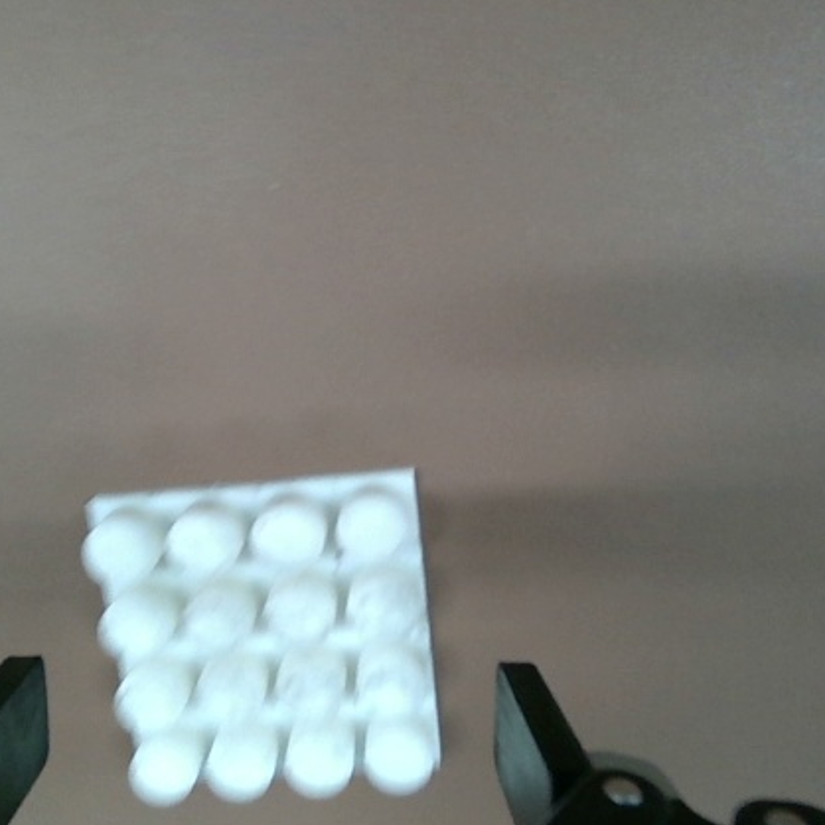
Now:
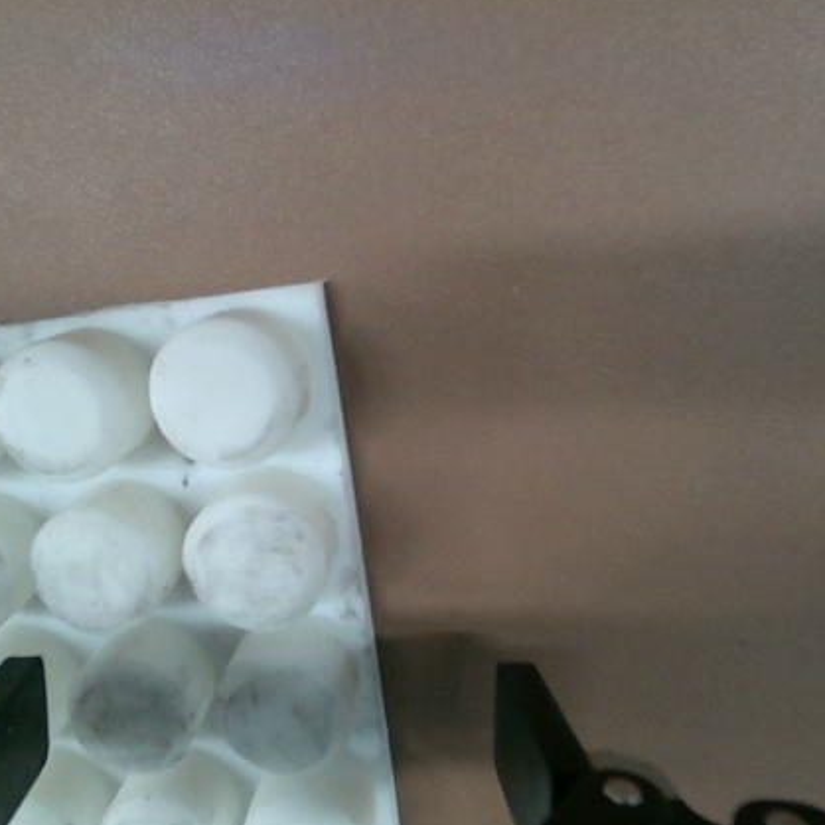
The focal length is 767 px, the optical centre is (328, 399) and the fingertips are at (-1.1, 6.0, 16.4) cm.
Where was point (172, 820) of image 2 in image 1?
[331, 742]
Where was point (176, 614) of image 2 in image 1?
[339, 638]
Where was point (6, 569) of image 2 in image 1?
[249, 614]
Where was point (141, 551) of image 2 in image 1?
[324, 606]
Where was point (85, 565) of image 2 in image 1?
[298, 614]
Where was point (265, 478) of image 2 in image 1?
[386, 568]
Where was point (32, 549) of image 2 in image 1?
[268, 605]
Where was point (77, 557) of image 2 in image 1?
[294, 610]
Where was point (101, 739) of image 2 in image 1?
[298, 701]
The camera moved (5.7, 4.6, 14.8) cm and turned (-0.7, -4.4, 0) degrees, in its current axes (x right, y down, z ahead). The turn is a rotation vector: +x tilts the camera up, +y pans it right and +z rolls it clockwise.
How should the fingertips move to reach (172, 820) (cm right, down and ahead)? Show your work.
Match in image 1: (331, 742)
Lens distortion: small
Corrected for the turn = (331, 742) rotated by (0.7, 4.4, 0) degrees = (390, 732)
Parallax in x = 390 − 172 = 218 px
Pixels from centre = 390 − 328 = 62 px
Depth = (focal length × move right − pixels from centre × move ahead) ÷ parallax = (767 × 5.7 − 62 × 14.8) ÷ 218 = (4371.9 − 917.6) ÷ 218 = 3454.3 ÷ 218 = 15.8 cm
Right of the camera ≈ -3.3 cm
Down from the camera ≈ 8.8 cm
Offset = (right, down, depth) − fingertips = (-3.3, 8.8, 15.8) − (-1.1, 6.0, 16.4) = (-2.2, 2.8, -0.6) cm
Between the fingers? no
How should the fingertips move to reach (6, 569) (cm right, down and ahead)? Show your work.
Match in image 1: (249, 614)
Lens distortion: small
Corrected for the turn = (249, 614) rotated by (0.7, 4.4, 0) degrees = (308, 603)
Parallax in x = 308 − 6 = 302 px
Pixels from centre = 308 − 328 = -20 px
Depth = (focal length × move right − pixels from centre × move ahead) ÷ parallax = (767 × 5.7 − (-20) × 14.8) ÷ 302 = (4371.9 − (-296)) ÷ 302 = 4667.9 ÷ 302 = 15.5 cm
Right of the camera = (x − centre x) × depth ÷ focal length = (6 − 328) × 15.5 ÷ 767 = -6.5 cm
Down from the camera = (y − centre y) × depth ÷ focal length = (569 − 399) × 15.5 ÷ 767 = 3.4 cm
Offset = (right, down, depth) − fingertips = (-6.5, 3.4, 15.5) − (-1.1, 6.0, 16.4) = (-5.4, -2.6, -0.9) cm
Between the fingers? no
